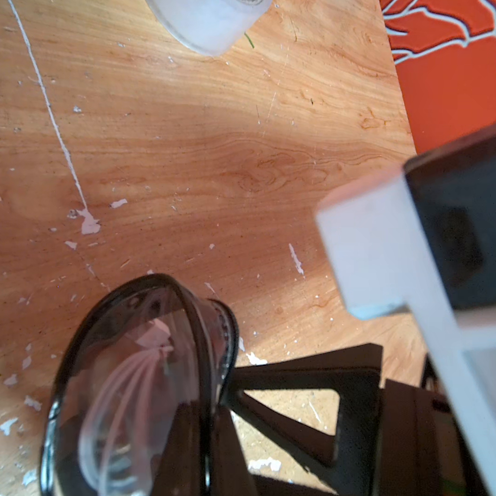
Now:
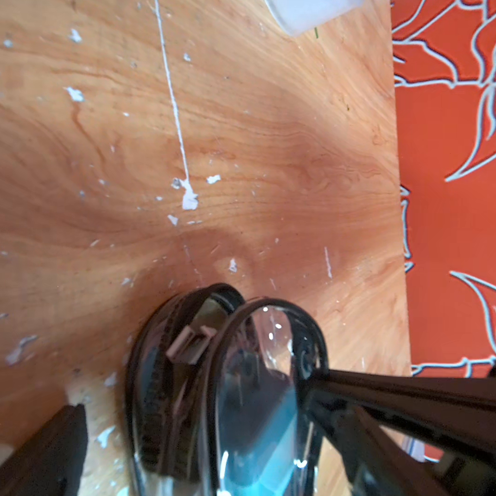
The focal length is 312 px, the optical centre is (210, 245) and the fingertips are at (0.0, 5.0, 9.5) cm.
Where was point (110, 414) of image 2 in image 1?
[12, 407]
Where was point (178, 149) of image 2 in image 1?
[72, 185]
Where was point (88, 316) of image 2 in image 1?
out of view
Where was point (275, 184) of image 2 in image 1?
[203, 194]
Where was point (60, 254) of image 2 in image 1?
out of view
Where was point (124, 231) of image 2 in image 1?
[17, 260]
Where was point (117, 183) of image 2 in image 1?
[6, 224]
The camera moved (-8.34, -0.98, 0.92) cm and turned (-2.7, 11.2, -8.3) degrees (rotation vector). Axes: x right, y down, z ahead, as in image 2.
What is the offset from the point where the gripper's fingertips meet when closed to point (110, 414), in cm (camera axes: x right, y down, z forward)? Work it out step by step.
Same point in image 1: (12, 407)
Lens distortion: small
With the camera's turn undone = (12, 407) rotated by (2.7, -11.2, 8.3) degrees = (-106, 375)
Parallax in x = -106 − 110 = -216 px
Pixels from centre = -106 − 210 = -316 px
Depth = (focal length × move right − pixels from centre × move ahead) ÷ parallax = (312 × (-8.34) − (-316) × 0.92) ÷ (-216) = (-2602.08 − (-290.72)) ÷ (-216) = -2311.36 ÷ (-216) = 10.7 cm
Right of the camera ≈ -3.4 cm
Down from the camera ≈ 5.4 cm
Offset = (right, down, depth) − fingertips = (-3.4, 5.4, 10.7) − (0.0, 5.0, 9.5) = (-3.4, 0.4, 1.2) cm
If I closed now, would that point be between the fingertips? maybe
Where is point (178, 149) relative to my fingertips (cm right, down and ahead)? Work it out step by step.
Same point in image 1: (72, 185)
Lens distortion: small
With the camera's turn undone = (72, 185) rotated by (2.7, -11.2, 8.3) degrees = (2, 135)
Parallax in x = 2 − 178 = -176 px
Pixels from centre = 2 − 210 = -208 px
Depth = (focal length × move right − pixels from centre × move ahead) ÷ parallax = (312 × (-8.34) − (-208) × 0.92) ÷ (-176) = (-2602.08 − (-191.36)) ÷ (-176) = -2410.72 ÷ (-176) = 13.7 cm
Right of the camera ≈ -1.4 cm
Down from the camera ≈ -4.0 cm
Offset = (right, down, depth) − fingertips = (-1.4, -4.0, 13.7) − (0.0, 5.0, 9.5) = (-1.4, -9.0, 4.2) cm
If I closed now, would that point be between the fingertips? no
